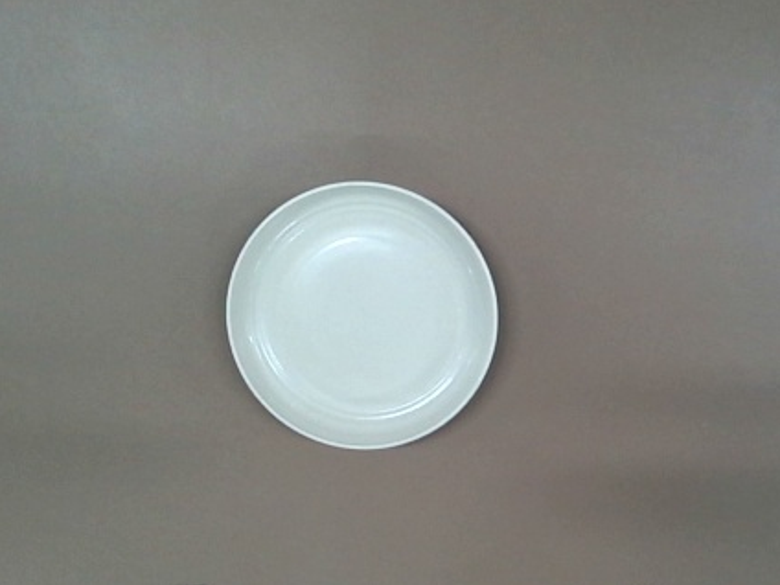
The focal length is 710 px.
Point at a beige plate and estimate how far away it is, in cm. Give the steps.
Position in the image: (361, 315)
Endpoints: (227, 316), (499, 316)
Span in the image = 499 - 227 = 272 px
Real span ~ 20.0 cm
Distance = focal length * real span / span in the image = 710 * 20.0 / 272 = 52.2 cm
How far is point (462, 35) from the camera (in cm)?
51.0
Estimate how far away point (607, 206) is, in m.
0.534
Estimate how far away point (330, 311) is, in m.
0.540
